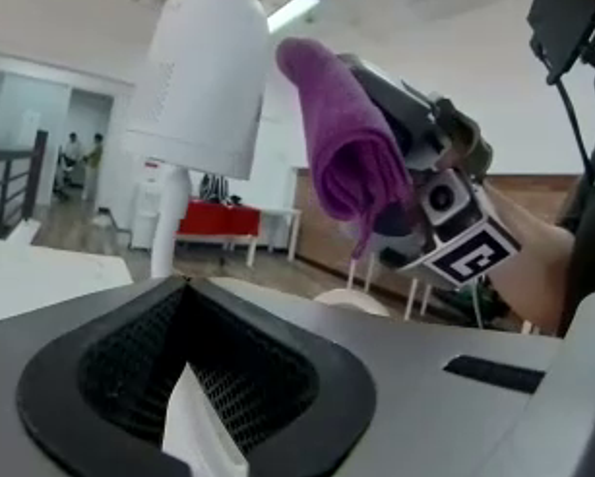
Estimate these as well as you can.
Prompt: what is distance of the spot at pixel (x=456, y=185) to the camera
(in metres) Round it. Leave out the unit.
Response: 0.2

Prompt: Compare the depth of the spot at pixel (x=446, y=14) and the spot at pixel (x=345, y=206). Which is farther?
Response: spot at pixel (x=446, y=14)

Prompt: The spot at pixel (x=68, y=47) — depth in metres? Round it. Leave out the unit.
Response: 2.6

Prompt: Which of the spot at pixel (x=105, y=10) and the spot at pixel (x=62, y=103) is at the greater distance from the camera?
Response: spot at pixel (x=62, y=103)

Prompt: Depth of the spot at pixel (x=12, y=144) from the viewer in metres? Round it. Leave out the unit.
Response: 3.5

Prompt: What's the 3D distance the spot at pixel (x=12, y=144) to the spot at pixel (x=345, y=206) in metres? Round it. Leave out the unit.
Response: 6.1

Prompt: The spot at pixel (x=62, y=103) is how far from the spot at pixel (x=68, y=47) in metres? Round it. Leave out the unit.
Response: 1.7

